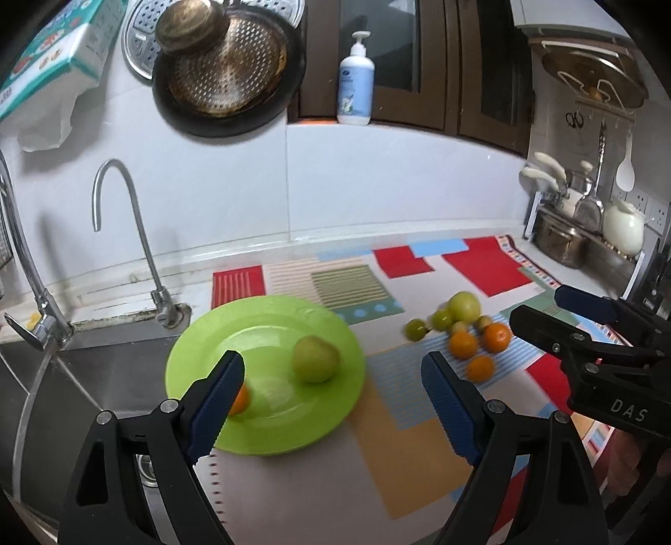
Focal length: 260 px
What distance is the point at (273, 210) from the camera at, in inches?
It's about 16.3 in away.
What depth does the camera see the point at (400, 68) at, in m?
0.387 m, roughly.
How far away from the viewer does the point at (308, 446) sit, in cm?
19.9 cm, roughly.
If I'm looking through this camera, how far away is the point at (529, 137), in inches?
It's 21.7 in away.
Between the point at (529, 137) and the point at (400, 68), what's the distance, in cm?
My estimate is 53.0 cm.
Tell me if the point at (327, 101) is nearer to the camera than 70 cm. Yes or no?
Yes.
